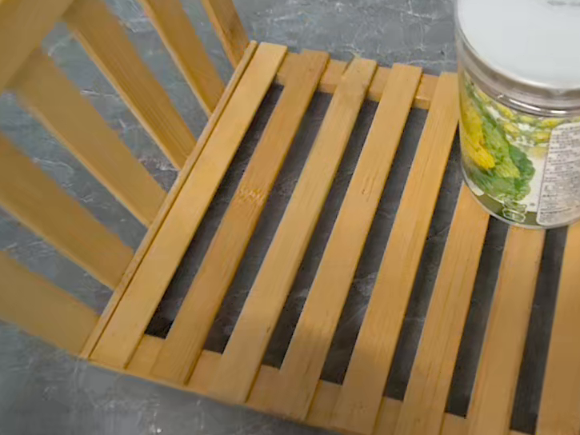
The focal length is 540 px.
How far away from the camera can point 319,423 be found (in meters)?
0.25

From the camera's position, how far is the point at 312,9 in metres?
0.42

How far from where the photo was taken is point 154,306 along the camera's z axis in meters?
0.31

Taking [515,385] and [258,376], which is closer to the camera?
[515,385]

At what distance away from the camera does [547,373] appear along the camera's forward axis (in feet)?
0.74

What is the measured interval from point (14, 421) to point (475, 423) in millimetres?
240

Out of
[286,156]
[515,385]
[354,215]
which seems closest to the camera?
[515,385]

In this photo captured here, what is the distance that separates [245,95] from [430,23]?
0.463ft

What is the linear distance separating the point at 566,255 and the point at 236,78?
235 millimetres

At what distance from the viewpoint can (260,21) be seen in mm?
432

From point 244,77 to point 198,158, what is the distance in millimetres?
63

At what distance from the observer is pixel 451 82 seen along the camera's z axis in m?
0.33

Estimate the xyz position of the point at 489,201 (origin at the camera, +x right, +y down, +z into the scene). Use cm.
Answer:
(10.3, -0.9, 26.3)

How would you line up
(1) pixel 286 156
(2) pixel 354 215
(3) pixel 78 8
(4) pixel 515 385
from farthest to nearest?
(1) pixel 286 156 → (2) pixel 354 215 → (3) pixel 78 8 → (4) pixel 515 385

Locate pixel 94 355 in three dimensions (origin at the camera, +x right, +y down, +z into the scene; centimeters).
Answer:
(-9.2, 6.6, 30.2)

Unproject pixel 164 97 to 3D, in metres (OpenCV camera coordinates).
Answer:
(-0.061, -0.059, 0.326)

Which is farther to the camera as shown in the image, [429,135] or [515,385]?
[429,135]

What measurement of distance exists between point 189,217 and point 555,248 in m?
0.20

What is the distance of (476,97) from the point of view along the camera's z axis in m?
0.22

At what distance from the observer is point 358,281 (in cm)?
29.1

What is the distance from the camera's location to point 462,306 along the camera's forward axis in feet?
0.84

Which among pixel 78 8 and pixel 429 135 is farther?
pixel 429 135

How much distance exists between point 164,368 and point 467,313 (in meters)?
0.15
